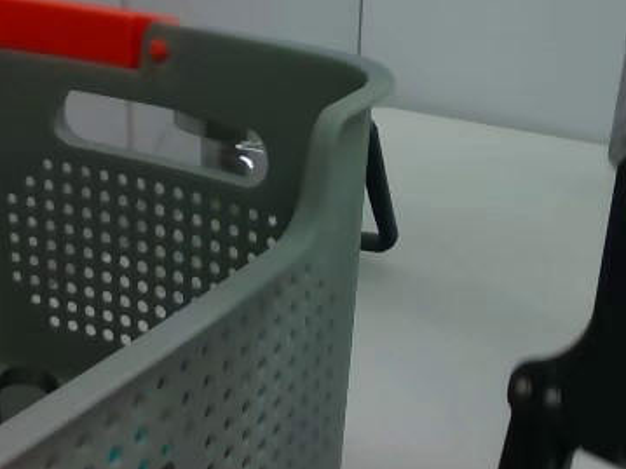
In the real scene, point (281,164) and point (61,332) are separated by 16 centimetres, point to point.
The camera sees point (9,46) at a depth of 48 centimetres.
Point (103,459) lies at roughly 27 centimetres from the camera.
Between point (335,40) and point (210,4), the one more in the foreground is point (210,4).
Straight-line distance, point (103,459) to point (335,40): 71 centimetres.
